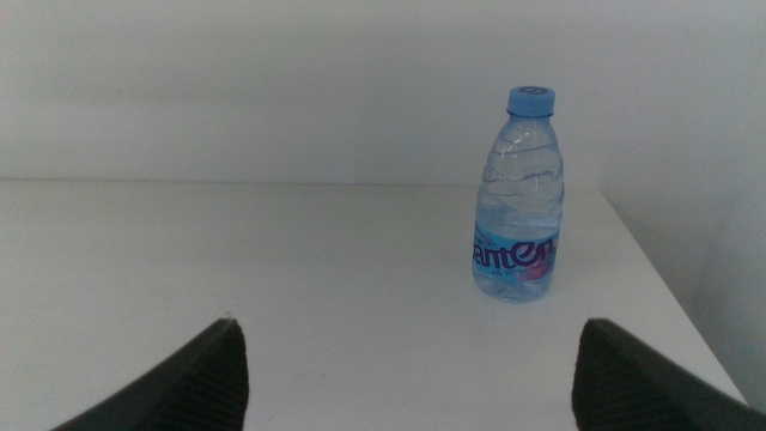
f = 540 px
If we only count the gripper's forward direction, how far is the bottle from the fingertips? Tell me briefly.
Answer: To be level with the bottle, the gripper must still advance 0.284 m.
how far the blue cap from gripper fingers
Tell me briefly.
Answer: Measured at the fingertips, my distance to the blue cap is 0.298 m.
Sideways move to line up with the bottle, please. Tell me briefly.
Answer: The left/right displacement of the bottle relative to the tool tip is 0.095 m right.
